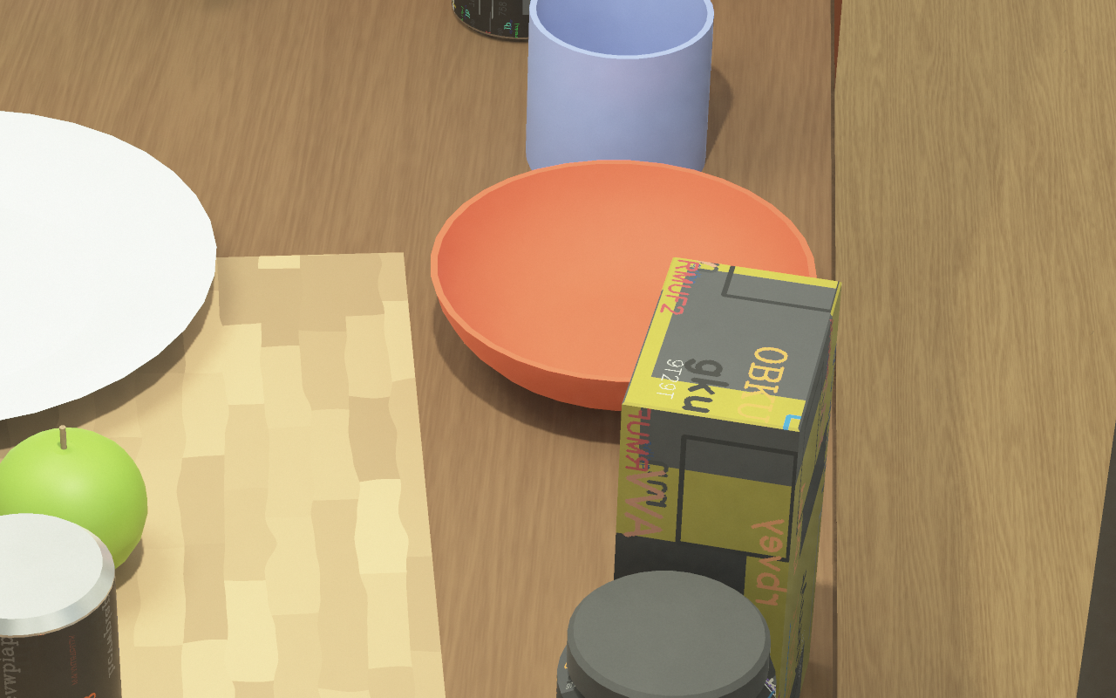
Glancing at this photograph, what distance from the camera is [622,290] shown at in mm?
1672

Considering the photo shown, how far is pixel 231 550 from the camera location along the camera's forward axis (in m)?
1.526

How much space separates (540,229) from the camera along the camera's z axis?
1.678m

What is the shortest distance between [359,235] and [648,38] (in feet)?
0.572

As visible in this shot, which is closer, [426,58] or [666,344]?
[666,344]

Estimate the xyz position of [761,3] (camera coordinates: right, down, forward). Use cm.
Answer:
(10.1, -17.2, 188.2)

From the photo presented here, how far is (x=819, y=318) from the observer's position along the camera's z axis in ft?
4.442

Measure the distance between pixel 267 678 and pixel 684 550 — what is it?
0.206 metres

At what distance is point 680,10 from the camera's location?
175.3cm

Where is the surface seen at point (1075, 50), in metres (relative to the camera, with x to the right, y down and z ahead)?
(0.423, -0.244, 3.094)

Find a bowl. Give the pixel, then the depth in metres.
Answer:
[592,266], 1.679 metres

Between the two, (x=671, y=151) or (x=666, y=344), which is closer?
(x=666, y=344)

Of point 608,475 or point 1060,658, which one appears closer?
point 608,475

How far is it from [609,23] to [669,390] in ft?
1.589

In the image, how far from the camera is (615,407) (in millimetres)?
1572

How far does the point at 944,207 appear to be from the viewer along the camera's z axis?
9.526ft

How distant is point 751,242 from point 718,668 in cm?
41.1

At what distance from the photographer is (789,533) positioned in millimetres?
1328
